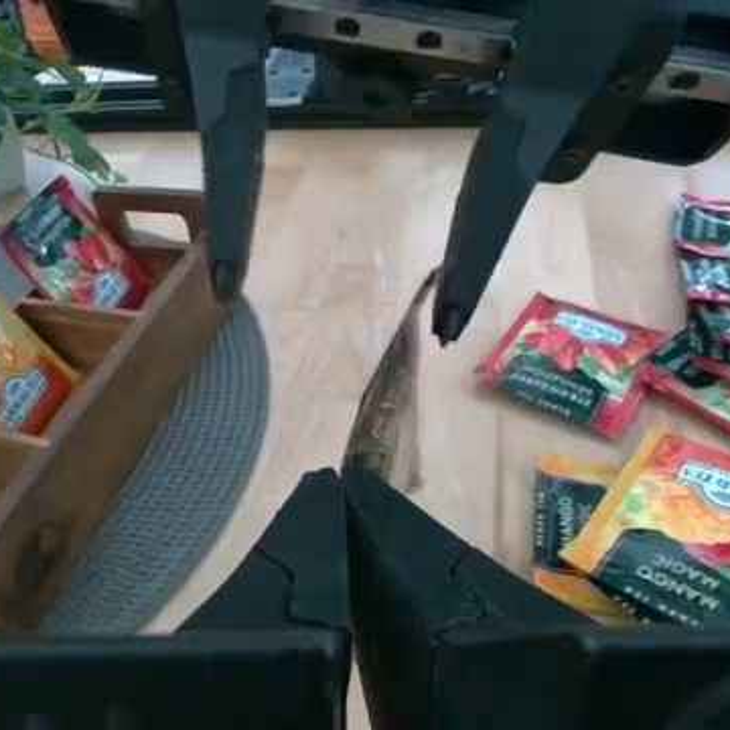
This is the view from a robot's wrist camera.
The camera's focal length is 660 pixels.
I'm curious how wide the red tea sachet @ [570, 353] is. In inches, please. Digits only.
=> 2.5
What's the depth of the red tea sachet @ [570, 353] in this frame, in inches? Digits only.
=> 11.8
